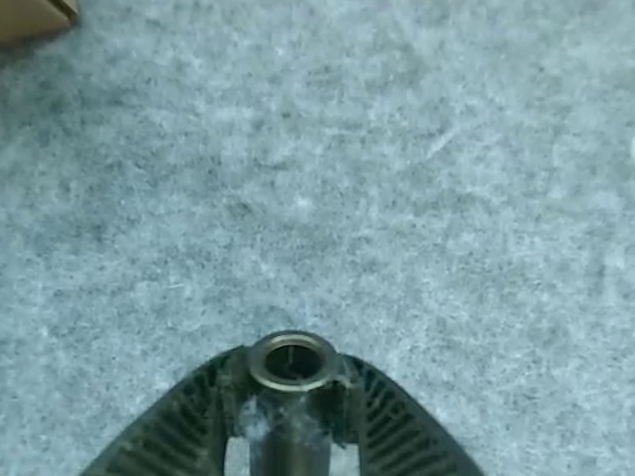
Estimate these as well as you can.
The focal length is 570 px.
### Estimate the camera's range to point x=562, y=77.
Roughly 159 millimeters from the viewpoint.

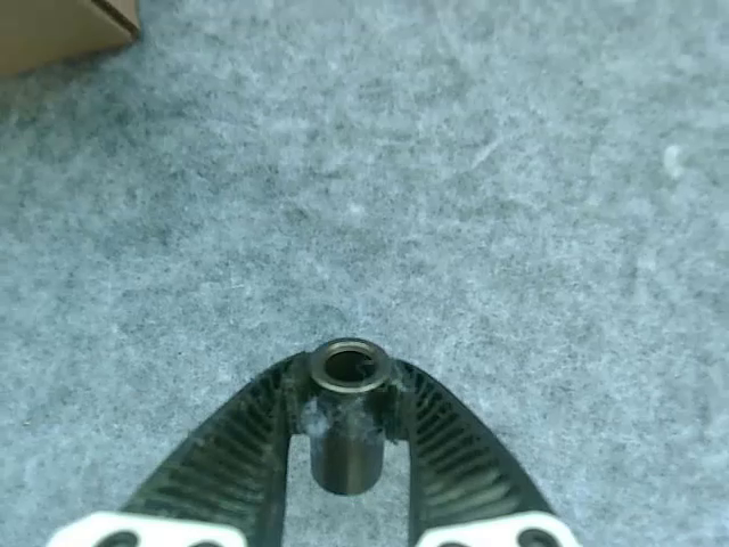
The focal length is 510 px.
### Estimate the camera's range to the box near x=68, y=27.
Roughly 149 millimeters from the viewpoint.

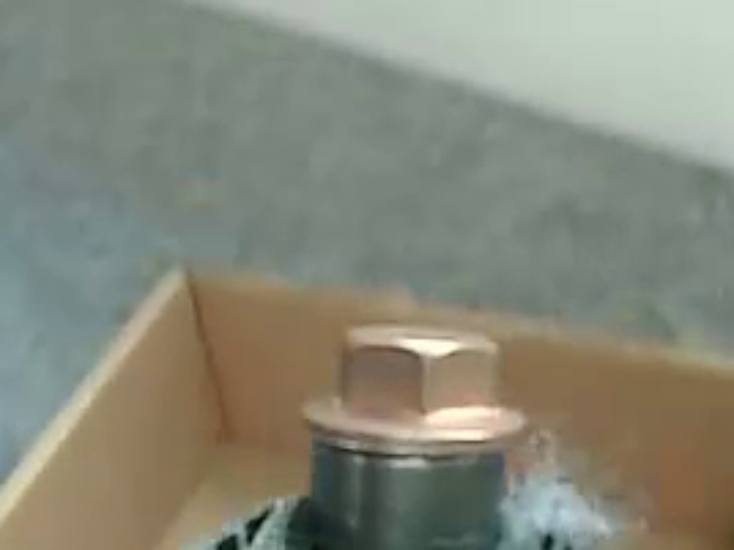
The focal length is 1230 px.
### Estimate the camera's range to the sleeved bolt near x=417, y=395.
Roughly 110 millimeters from the viewpoint.

